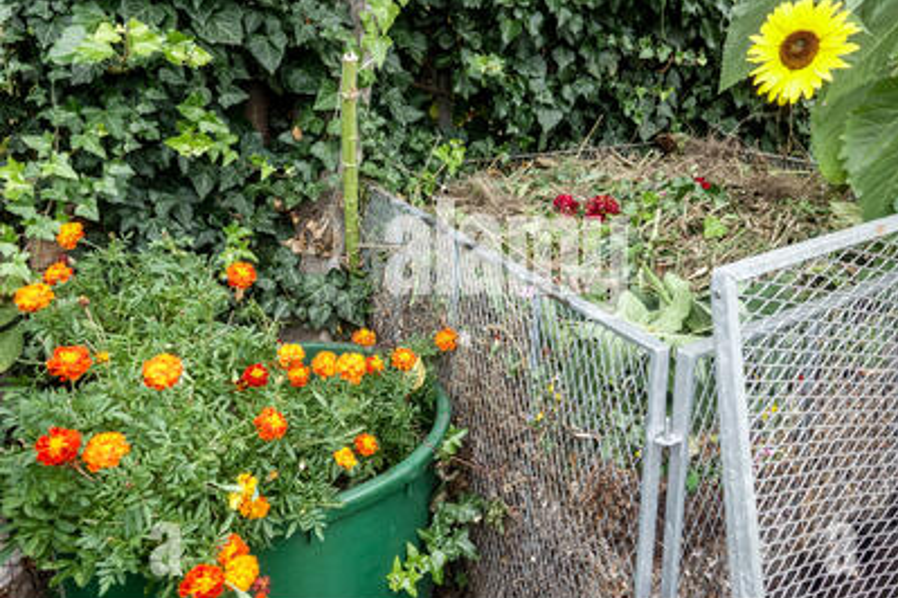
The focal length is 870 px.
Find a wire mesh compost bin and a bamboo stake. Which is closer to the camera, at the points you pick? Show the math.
Wire mesh compost bin: at (534, 410), depth: about 163.5 cm
Bamboo stake: at (349, 156), depth: about 219.4 cm
Comparison: 163.5 < 219.4
Closer: wire mesh compost bin
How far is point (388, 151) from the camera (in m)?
2.352
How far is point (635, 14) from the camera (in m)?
2.786
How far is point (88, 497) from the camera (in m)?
1.440
